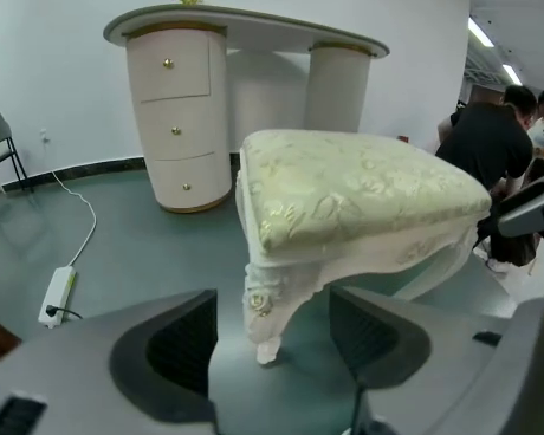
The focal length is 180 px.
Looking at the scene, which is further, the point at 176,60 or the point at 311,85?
the point at 311,85

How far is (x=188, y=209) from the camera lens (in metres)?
0.729

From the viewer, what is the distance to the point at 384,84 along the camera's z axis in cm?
94.0

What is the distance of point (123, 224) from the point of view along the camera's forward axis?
0.678 m

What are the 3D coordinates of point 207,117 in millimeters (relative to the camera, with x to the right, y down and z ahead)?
(-230, -352, 557)

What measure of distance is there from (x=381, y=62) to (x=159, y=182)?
152.6cm

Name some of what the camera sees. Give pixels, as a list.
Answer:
- dressing table (239, 27)

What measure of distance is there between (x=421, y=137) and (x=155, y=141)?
194.7 cm

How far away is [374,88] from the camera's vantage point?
0.958 meters

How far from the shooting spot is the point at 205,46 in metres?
0.403

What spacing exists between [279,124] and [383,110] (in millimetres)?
815

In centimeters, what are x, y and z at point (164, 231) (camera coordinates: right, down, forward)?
(-43.3, 6.0, 66.4)

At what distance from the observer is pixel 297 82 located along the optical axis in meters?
0.879

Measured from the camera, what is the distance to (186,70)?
419 millimetres

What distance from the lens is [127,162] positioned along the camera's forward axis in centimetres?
102.5

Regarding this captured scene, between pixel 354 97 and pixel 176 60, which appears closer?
pixel 176 60

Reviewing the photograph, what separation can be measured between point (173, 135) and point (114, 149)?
34.97 inches

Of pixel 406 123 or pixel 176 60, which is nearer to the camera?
pixel 176 60
